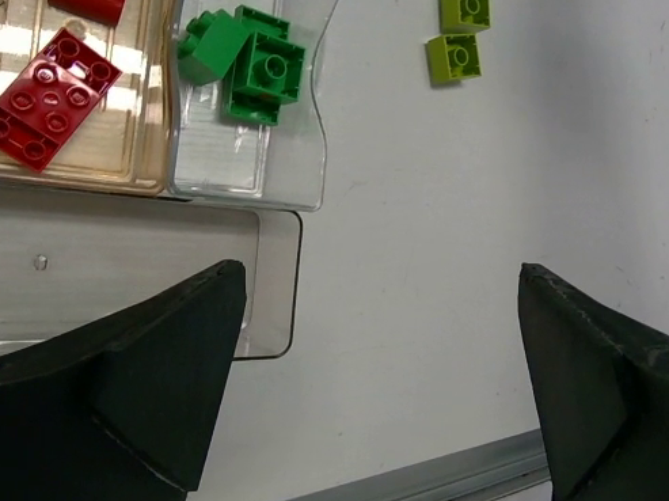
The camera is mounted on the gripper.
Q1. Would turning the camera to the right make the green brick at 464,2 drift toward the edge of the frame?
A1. No.

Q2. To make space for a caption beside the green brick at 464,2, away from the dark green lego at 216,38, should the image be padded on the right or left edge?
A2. Right.

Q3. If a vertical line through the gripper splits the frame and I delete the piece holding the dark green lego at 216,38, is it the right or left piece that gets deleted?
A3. Left.

